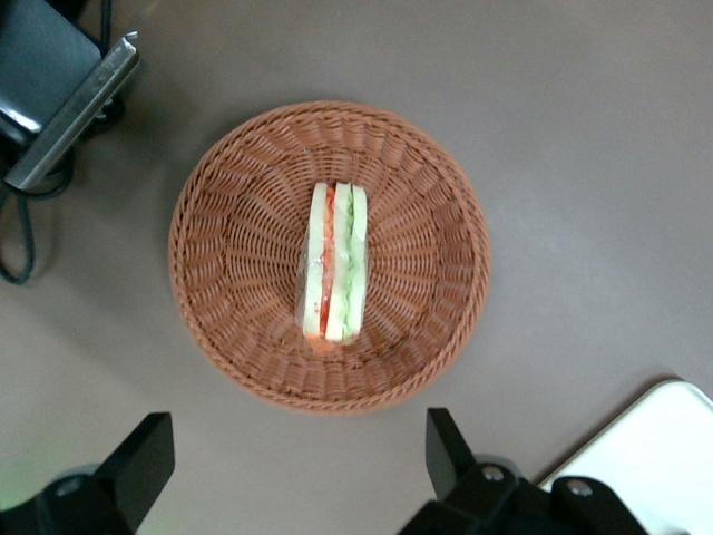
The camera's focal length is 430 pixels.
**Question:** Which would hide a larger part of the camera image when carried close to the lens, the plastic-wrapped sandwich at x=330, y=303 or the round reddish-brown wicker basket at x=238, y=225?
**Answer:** The round reddish-brown wicker basket

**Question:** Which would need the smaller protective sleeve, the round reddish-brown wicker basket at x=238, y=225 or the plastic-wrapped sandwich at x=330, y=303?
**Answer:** The plastic-wrapped sandwich

